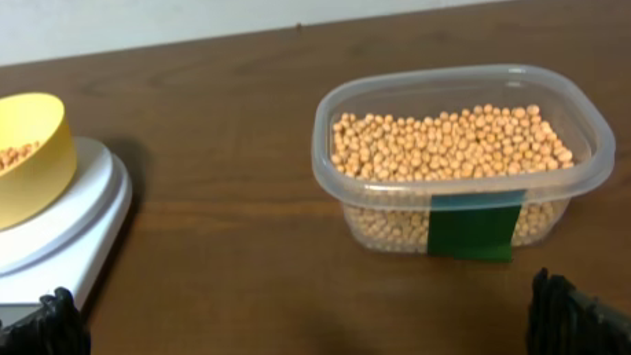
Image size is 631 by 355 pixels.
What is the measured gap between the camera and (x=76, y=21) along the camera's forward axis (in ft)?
1.879

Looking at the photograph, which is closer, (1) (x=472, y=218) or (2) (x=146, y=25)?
(1) (x=472, y=218)

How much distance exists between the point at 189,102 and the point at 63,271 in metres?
0.240

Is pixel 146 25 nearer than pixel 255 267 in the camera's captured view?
No

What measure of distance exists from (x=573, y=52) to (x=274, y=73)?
305mm

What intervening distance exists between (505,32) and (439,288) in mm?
350

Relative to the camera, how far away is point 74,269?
0.279 metres

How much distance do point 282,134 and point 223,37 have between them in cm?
25.2

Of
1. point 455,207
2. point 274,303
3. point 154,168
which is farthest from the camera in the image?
point 154,168

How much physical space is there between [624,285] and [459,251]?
0.088 metres

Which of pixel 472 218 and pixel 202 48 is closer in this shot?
pixel 472 218

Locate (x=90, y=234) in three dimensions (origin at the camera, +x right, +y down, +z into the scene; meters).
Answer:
(-0.156, 0.039, 0.300)

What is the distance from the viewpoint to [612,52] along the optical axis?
0.438 m

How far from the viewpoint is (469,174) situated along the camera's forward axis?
0.270m

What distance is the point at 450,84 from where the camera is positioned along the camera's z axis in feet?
0.993

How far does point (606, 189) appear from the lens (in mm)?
308

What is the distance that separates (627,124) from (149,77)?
1.582 ft

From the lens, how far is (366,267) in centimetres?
28.2

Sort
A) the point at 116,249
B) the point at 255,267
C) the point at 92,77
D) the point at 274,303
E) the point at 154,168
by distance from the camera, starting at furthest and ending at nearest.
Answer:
the point at 92,77 → the point at 154,168 → the point at 116,249 → the point at 255,267 → the point at 274,303

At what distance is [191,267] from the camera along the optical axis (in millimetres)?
298

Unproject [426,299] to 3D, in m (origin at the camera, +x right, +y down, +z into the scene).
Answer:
(0.064, 0.070, 0.261)

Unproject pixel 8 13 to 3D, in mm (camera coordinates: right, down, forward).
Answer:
(-406, -218, 565)

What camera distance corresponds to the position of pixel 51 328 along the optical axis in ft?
0.260
